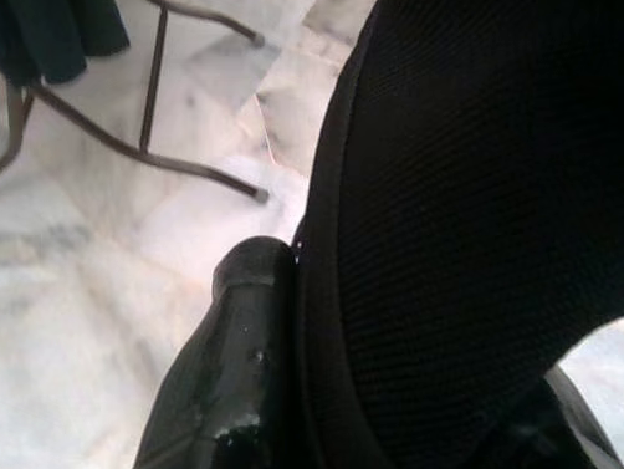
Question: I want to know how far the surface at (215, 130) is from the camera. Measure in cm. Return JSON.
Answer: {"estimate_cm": 102.0}

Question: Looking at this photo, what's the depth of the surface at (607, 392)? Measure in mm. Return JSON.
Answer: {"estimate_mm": 729}

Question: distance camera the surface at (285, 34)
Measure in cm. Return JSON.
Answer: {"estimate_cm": 116.9}

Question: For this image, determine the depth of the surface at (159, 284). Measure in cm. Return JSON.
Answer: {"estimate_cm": 85.4}

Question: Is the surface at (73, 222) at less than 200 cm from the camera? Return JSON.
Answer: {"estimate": true}

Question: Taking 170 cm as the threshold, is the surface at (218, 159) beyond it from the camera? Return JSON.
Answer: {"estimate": false}

